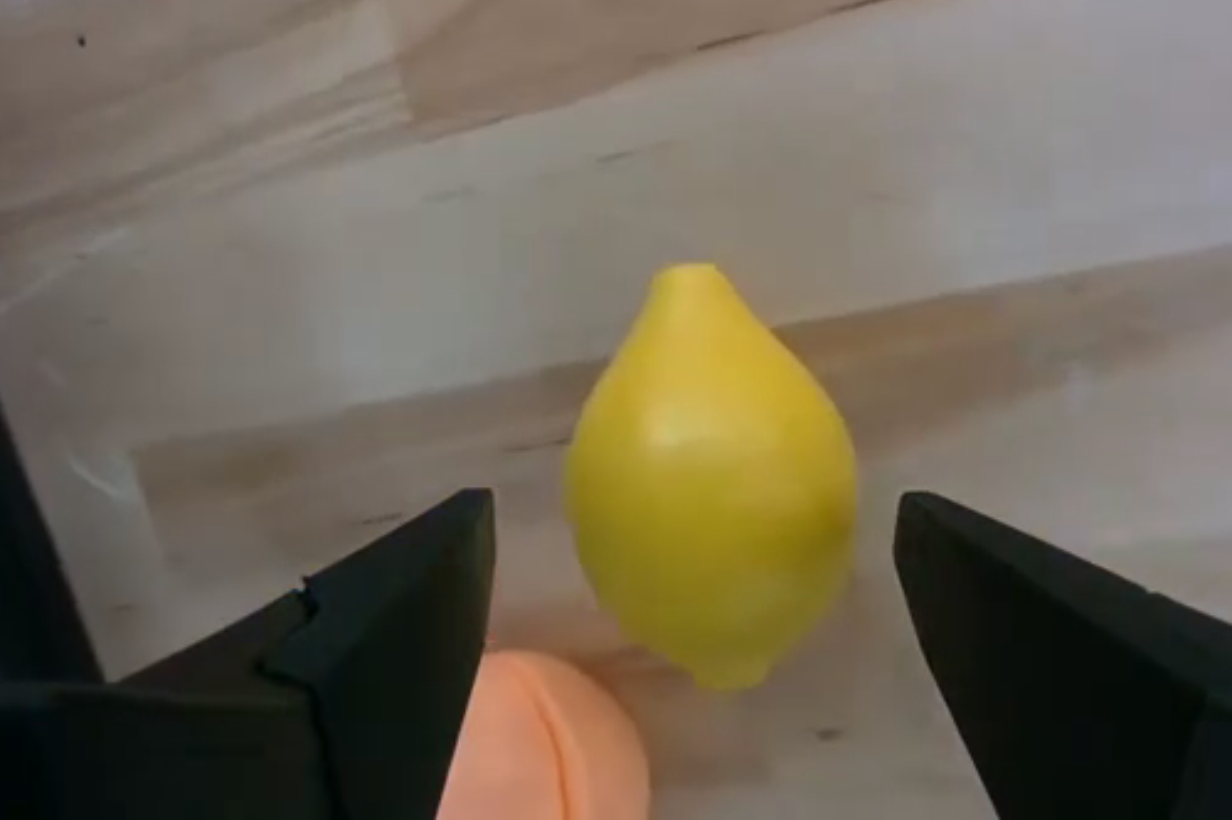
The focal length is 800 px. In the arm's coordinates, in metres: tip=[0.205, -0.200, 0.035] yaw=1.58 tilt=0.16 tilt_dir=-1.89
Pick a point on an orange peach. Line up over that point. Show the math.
Orange peach: at (548, 739)
Where the gripper would land: (700, 512)
Gap right in the image ≈ -0.026 m
Gap up in the image ≈ -0.049 m
Image right, in the arm's axes = (cos(yaw), sin(yaw)) = (cos(1.58), sin(1.58)) = (-0.009, 1.000)
Image up, in the arm's axes = (-sin(yaw), cos(yaw)) = (-1.000, -0.009)
Move = gap right · image right + gap up · image up = -0.026 · (-0.009, 1.000) + (-0.049) · (-1.000, -0.009) = (0.049, -0.026) m
New position = tip + move = (0.205, -0.200) + (0.049, -0.026) = (0.254, -0.226) m
Distance to move = √(0.049² + (-0.026)²) = 0.055 m
Lined up before the move (within 0.02 m)? 0.055 ≥ 0.02, so no
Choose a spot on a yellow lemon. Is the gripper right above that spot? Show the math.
Yellow lemon: at (710, 481)
Where the gripper would land: (700, 512)
Gap right in the image ≈ 0.001 m
Gap up in the image ≈ 0.004 m
Image right, in the arm's axes = (cos(yaw), sin(yaw)) = (cos(1.58), sin(1.58)) = (-0.009, 1.000)
Image up, in the arm's axes = (-sin(yaw), cos(yaw)) = (-1.000, -0.009)
Move = gap right · image right + gap up · image up = 0.001 · (-0.009, 1.000) + 0.004 · (-1.000, -0.009) = (-0.004, 0.001) m
New position = tip + move = (0.205, -0.200) + (-0.004, 0.001) = (0.201, -0.199) m
Distance to move = √((-0.004)² + 0.001²) = 0.004 m
Lined up (within 0.02 m)? 0.004 < 0.02, so yes
